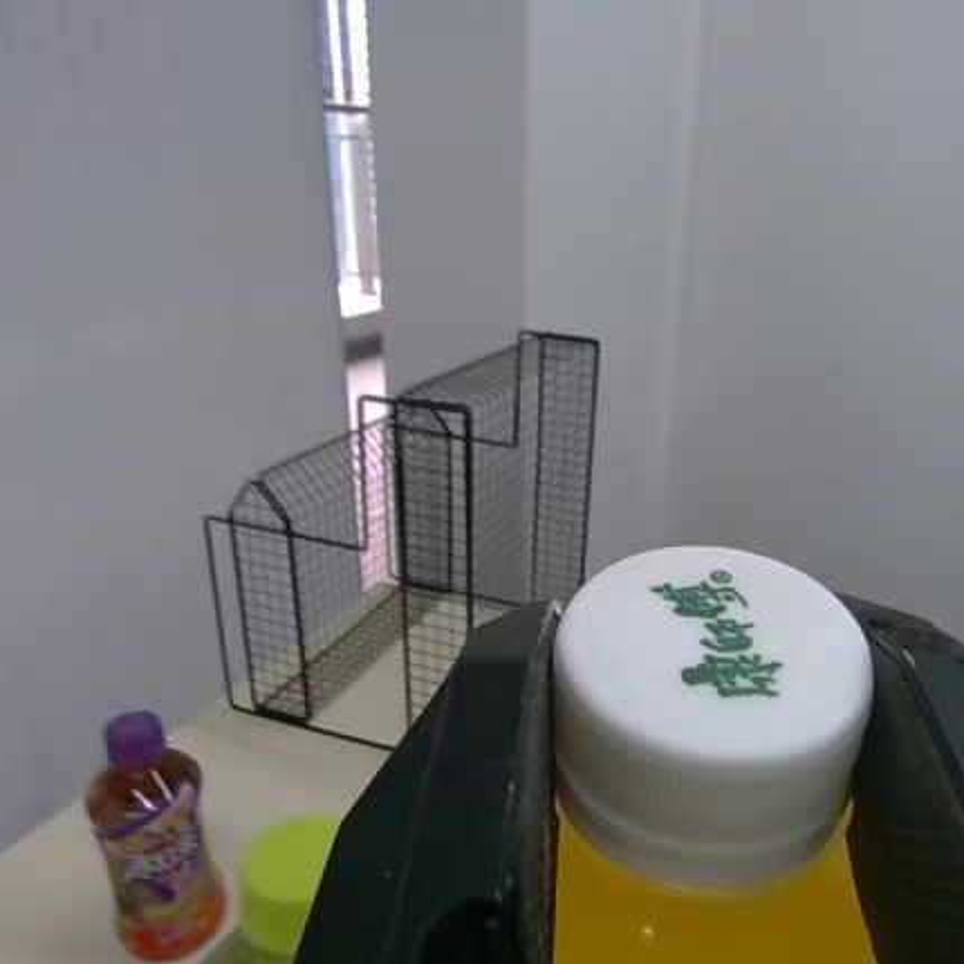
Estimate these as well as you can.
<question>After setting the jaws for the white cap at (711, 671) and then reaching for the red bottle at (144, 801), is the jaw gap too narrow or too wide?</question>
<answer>too narrow</answer>
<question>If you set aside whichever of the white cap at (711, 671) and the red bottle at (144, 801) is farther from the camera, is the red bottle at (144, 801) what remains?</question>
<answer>no</answer>
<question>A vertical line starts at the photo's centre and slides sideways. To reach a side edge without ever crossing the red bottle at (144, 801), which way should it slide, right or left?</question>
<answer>right</answer>
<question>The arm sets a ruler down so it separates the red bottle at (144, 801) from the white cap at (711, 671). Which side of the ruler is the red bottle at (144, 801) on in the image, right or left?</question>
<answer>left</answer>
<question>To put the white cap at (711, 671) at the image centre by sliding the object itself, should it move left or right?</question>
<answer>left</answer>
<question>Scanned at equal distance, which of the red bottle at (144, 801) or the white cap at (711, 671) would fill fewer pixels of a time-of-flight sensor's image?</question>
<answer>the white cap</answer>
